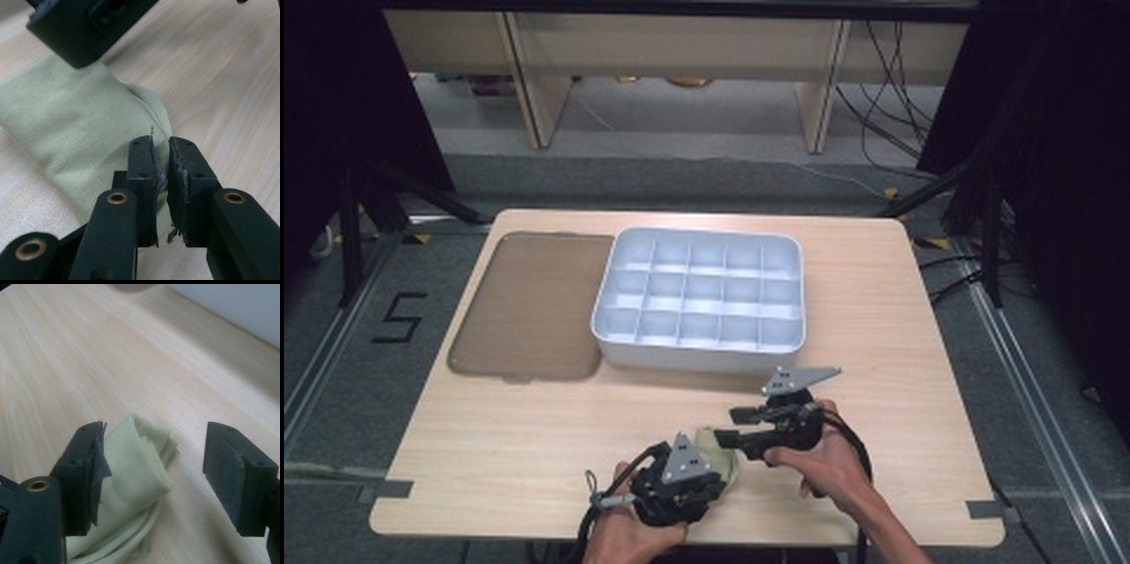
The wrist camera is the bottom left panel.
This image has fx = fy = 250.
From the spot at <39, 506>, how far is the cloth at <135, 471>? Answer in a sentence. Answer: The cloth at <135, 471> lies at a distance from the spot at <39, 506> of about 5.2 centimetres.
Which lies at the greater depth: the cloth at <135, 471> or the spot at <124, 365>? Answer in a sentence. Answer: In terms of distance to the camera, between the cloth at <135, 471> and the spot at <124, 365> the larger belongs to the spot at <124, 365>.
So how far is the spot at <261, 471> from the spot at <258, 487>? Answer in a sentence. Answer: In the real scene, the spot at <261, 471> and the spot at <258, 487> are separated by 0.5 centimetres, point to point.
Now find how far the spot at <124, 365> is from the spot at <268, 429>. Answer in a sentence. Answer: The Euclidean distance from the spot at <268, 429> to the spot at <124, 365> measures 11.9 centimetres.
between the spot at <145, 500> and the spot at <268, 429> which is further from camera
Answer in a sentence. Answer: Comparing the spot at <145, 500> with the spot at <268, 429>, the object at greater depth is the spot at <268, 429>.
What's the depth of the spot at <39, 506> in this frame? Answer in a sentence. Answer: From the viewpoint of this photo, the spot at <39, 506> is 5.6 centimetres away.
